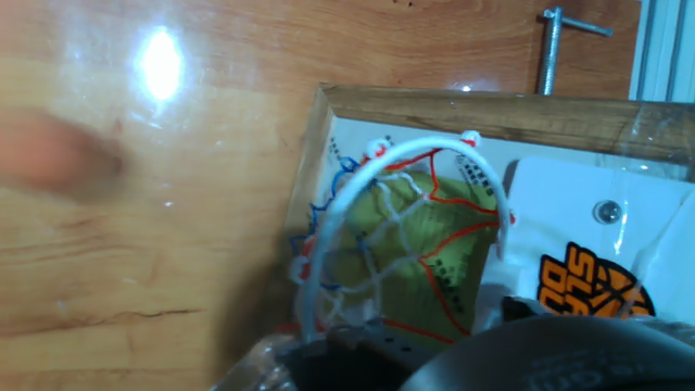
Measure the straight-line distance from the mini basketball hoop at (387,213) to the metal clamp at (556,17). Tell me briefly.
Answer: approx 12.4 in
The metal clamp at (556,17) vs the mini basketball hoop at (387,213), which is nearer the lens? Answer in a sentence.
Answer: Pretty sure it's the mini basketball hoop.
